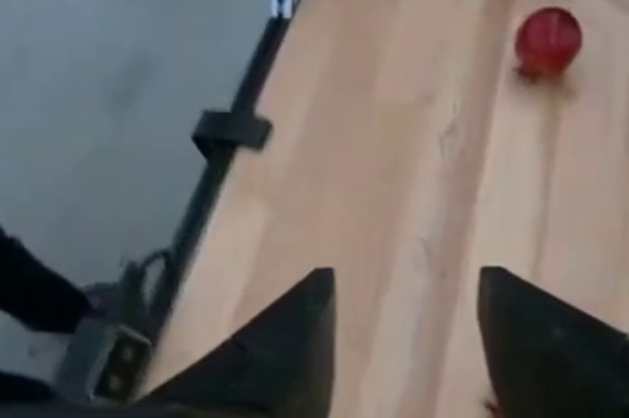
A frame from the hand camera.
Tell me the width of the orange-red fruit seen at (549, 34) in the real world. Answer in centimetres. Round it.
approx. 5 centimetres
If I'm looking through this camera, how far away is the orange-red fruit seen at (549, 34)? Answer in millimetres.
approx. 399 millimetres
